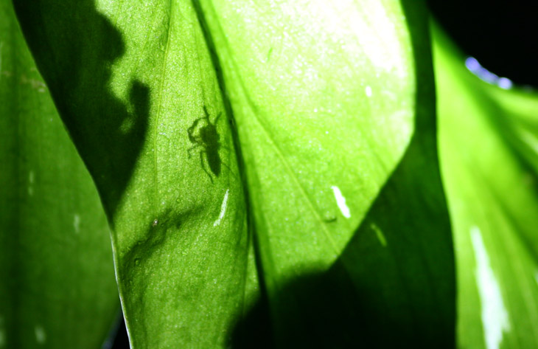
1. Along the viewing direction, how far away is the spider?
11.8 cm
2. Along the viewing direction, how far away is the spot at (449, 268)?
13.2 cm
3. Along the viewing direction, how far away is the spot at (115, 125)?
11.1 cm
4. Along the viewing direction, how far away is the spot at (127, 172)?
11.1 cm
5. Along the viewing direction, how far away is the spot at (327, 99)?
12.4 cm
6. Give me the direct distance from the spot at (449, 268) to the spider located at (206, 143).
5.2 cm
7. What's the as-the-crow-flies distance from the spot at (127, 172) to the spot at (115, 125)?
0.8 cm
